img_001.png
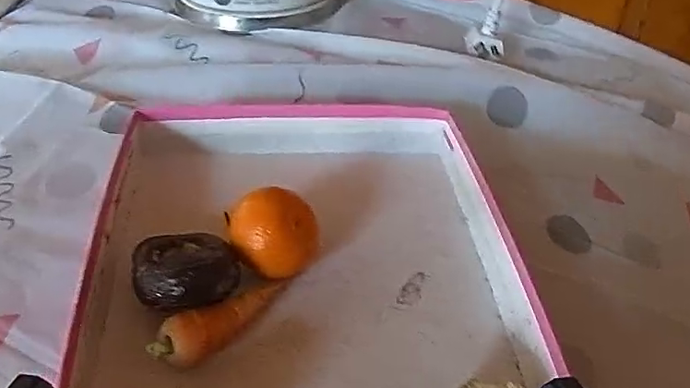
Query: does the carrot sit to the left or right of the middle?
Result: left
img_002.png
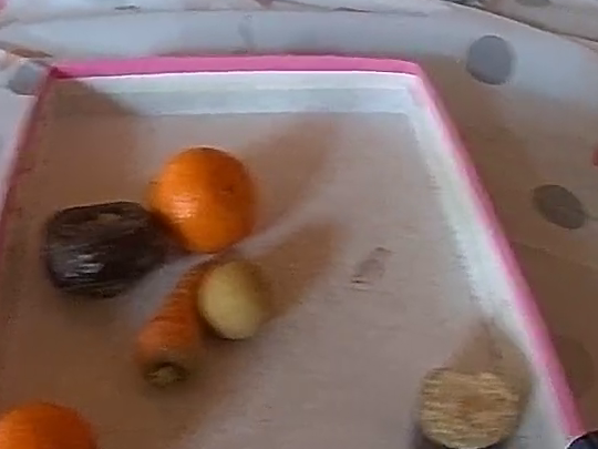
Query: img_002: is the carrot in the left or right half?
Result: left
